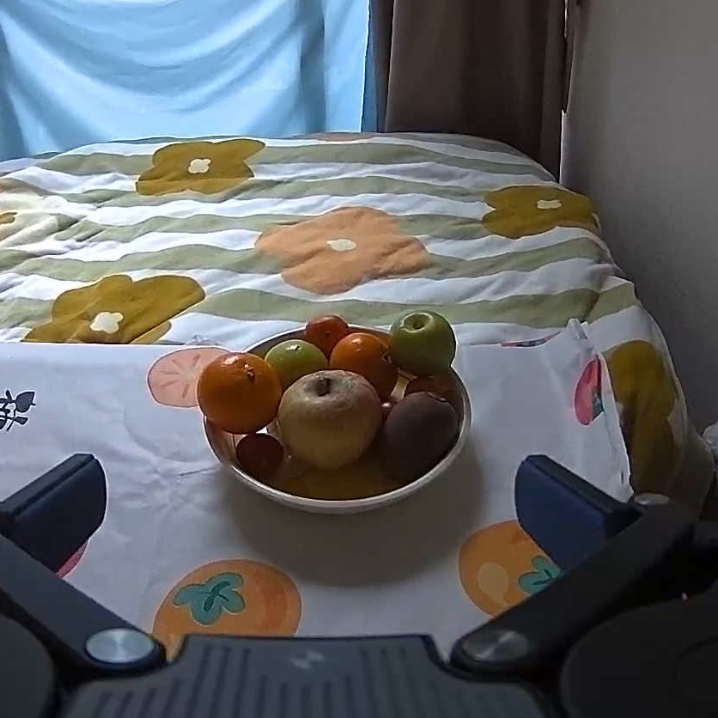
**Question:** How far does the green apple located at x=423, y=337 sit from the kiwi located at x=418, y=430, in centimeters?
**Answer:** 7.7 cm

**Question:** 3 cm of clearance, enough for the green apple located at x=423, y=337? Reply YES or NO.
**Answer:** NO

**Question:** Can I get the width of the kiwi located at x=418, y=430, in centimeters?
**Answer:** 6.5 cm

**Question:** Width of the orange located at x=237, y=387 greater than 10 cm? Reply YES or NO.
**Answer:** NO

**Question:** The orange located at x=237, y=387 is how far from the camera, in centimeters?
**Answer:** 44.7 cm

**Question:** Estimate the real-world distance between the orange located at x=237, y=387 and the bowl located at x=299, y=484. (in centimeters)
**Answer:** 8.3 cm

